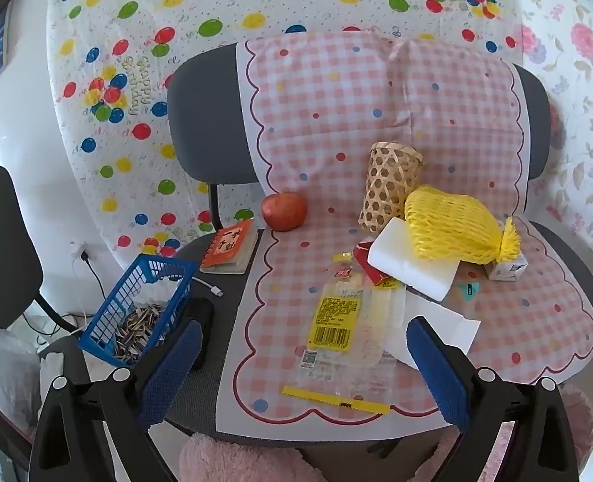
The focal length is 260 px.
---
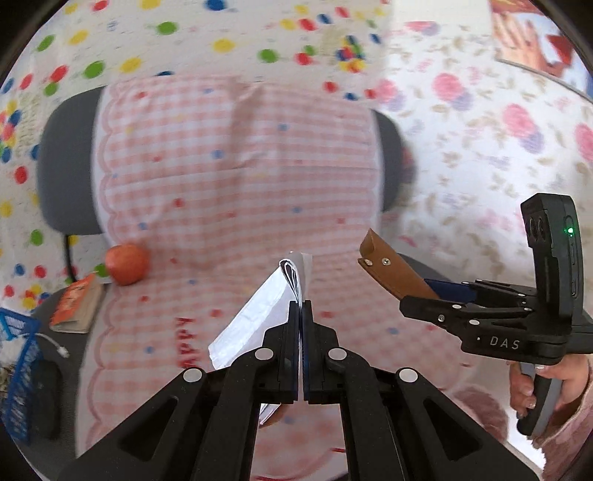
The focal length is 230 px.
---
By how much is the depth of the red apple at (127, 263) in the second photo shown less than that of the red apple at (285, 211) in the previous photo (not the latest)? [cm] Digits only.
15.0
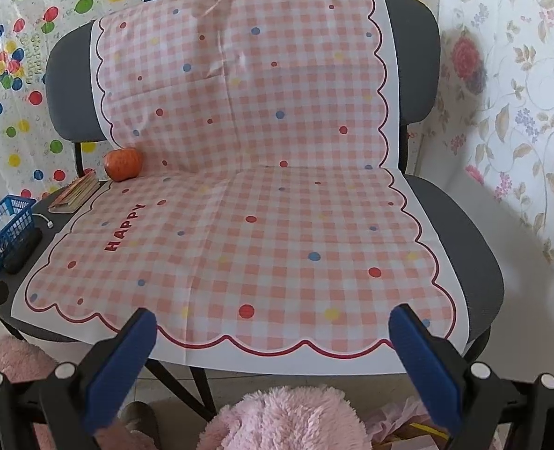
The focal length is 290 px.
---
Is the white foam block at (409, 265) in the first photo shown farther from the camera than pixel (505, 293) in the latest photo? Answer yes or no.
no
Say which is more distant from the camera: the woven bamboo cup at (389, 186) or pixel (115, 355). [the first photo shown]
woven bamboo cup at (389, 186)
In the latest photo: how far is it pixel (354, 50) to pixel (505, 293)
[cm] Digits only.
59.5
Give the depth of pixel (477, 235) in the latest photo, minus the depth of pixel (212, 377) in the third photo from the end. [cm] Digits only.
9.4
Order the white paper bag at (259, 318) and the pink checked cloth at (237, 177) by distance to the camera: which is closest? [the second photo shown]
white paper bag
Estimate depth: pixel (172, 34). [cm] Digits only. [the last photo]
40.2
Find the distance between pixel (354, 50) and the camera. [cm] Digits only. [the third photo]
41.7
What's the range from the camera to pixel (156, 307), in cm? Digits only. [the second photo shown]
27.3
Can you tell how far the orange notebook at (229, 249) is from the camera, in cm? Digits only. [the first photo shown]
39.4
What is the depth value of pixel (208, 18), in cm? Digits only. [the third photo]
39.3
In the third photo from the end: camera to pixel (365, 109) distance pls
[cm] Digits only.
36.5
